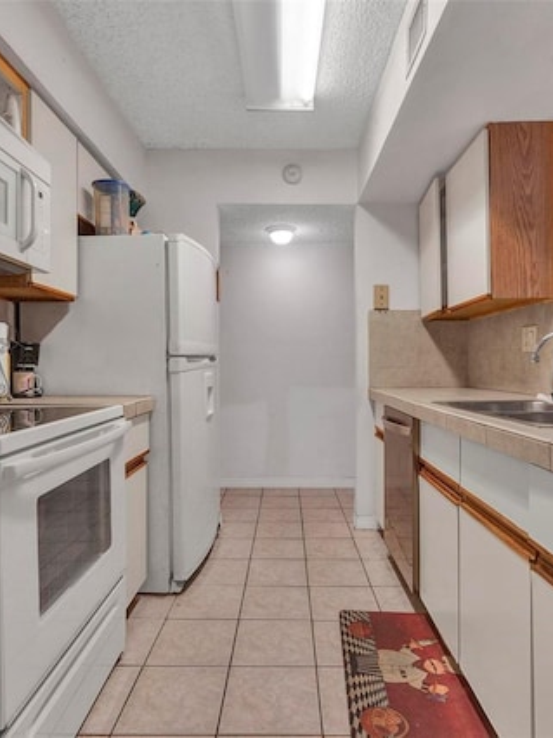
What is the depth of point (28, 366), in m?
1.960
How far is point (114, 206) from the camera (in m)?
2.203
